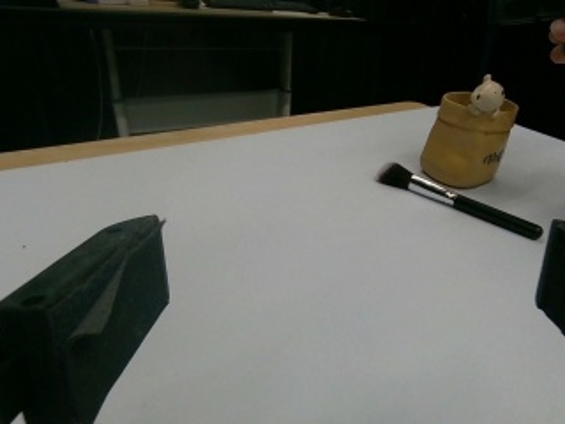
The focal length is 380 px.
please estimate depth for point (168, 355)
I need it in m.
Point (168, 355) sits about 0.20 m away.
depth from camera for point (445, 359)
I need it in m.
0.20 m from the camera.
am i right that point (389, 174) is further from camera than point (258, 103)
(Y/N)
N
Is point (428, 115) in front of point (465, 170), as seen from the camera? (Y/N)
N
